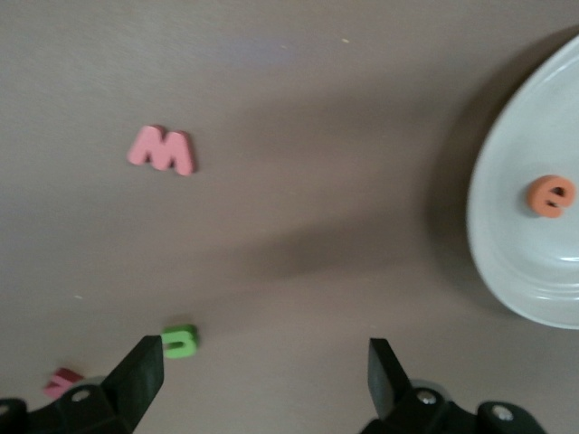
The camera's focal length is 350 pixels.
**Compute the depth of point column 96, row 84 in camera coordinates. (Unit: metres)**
About 0.195 metres.

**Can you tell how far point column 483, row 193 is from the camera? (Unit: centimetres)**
Its depth is about 20.7 centimetres.

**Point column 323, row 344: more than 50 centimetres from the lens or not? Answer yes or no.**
No

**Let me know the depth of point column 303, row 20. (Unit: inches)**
Looks like 7.3 inches.

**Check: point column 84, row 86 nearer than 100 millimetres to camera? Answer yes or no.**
No

